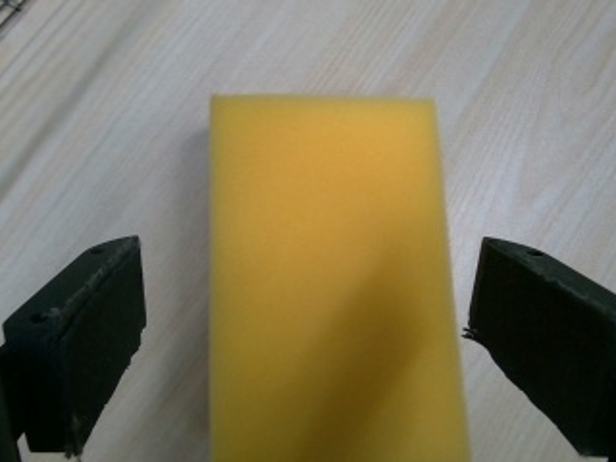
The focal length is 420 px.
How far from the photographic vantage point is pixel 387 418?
113mm

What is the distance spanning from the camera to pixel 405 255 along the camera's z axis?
0.398 feet

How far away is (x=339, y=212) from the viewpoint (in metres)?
0.120

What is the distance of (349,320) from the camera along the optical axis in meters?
0.116

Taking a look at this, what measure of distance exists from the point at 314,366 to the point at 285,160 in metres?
0.058

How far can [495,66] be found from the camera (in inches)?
6.83

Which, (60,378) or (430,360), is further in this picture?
(430,360)

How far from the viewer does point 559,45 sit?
0.590ft

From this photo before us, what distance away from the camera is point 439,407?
0.380ft

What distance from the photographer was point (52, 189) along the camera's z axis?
0.137m

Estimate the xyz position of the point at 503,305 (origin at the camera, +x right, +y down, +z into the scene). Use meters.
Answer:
(0.040, 0.015, 0.089)

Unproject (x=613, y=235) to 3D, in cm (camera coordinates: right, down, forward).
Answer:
(11.7, 0.2, 17.1)

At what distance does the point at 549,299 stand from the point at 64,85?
0.523 ft

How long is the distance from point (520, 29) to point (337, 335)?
0.150m

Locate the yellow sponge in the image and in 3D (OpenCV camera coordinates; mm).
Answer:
(335, 280), at (7, 14, 117)

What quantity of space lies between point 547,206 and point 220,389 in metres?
0.139

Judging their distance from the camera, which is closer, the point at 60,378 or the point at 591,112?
the point at 60,378

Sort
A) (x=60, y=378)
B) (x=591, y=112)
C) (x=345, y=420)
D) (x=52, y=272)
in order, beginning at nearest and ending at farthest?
(x=60, y=378) → (x=345, y=420) → (x=52, y=272) → (x=591, y=112)
